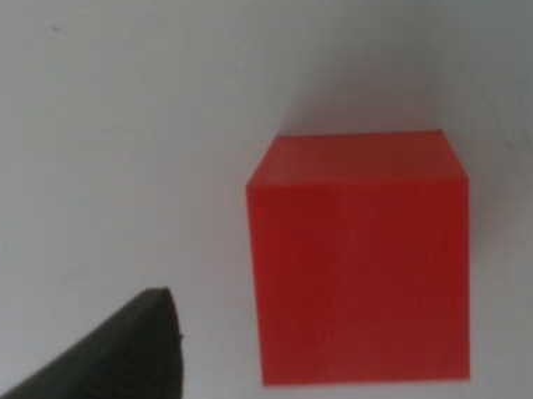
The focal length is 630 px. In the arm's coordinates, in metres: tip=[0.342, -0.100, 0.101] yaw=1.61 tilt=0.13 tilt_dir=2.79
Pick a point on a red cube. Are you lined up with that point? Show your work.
Red cube: at (358, 259)
Going straight down, the gripper lands at: (369, 276)
Offset right in the image ≈ -0.002 m
Offset up in the image ≈ 0.004 m
Image right, in the arm's axes = (cos(yaw), sin(yaw)) = (cos(1.61), sin(1.61)) = (-0.039, 0.999)
Image up, in the arm's axes = (-sin(yaw), cos(yaw)) = (-0.999, -0.039)
Move = offset right · image right + offset up · image up = -0.002 · (-0.039, 0.999) + 0.004 · (-0.999, -0.039) = (-0.004, -0.002) m
New position = tip + move = (0.342, -0.100) + (-0.004, -0.002) = (0.338, -0.102) m
Distance to move = √((-0.004)² + (-0.002)²) = 0.004 m
Lined up (within 0.02 m)? 0.004 < 0.02, so yes
